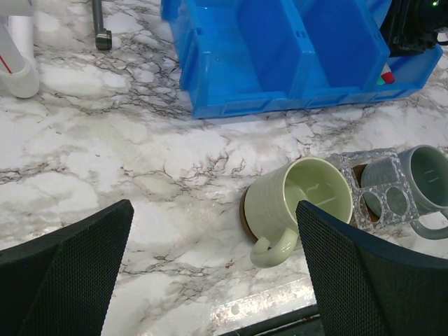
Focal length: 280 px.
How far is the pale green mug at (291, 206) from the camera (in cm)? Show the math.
Physical span ~ 12.5 cm
Endpoints: (251, 231), (342, 176)
Apparent span = sqrt((342 - 251)**2 + (231 - 176)**2) = 106 px
Depth = focal length * physical span / apparent span = 280 * 12.5 / 106 = 33.0 cm
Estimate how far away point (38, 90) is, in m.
0.34
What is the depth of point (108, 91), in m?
0.38
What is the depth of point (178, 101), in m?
0.41
